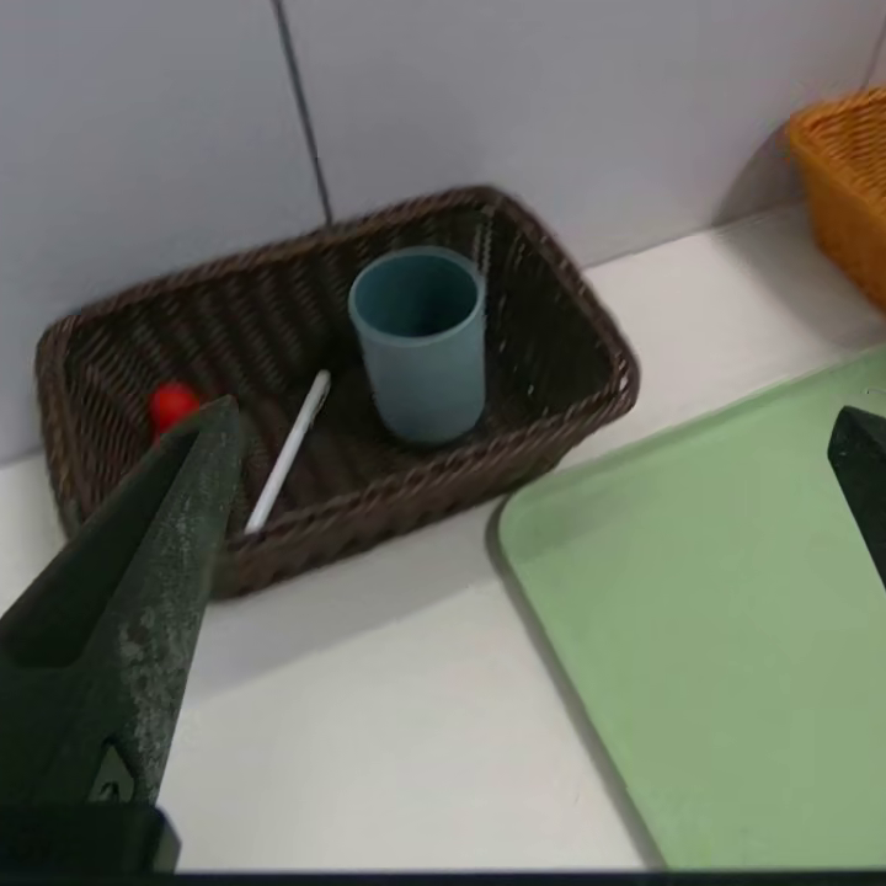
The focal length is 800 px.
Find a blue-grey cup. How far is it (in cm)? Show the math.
Pixel: (417, 293)
Opposite edges: (417, 247), (417, 443)
Apparent size = 443 − 247 = 196 px
Actual size ≈ 11.5 cm
Distance = focal length × actual size / apparent size = 800 × 11.5 / 196 = 46.9 cm
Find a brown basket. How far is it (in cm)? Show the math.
Pixel: (231, 327)
Opposite edges: (276, 244), (385, 539)
Apparent size = √((385 − 276)² + (539 − 244)²) = 314 px
Actual size ≈ 18.7 cm
Distance = focal length × actual size / apparent size = 800 × 18.7 / 314 = 47.6 cm
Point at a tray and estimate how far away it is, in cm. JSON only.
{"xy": [686, 555], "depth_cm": 46.1}
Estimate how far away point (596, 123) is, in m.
0.507
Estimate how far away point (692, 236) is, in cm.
62.9
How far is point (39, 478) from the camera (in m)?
0.530
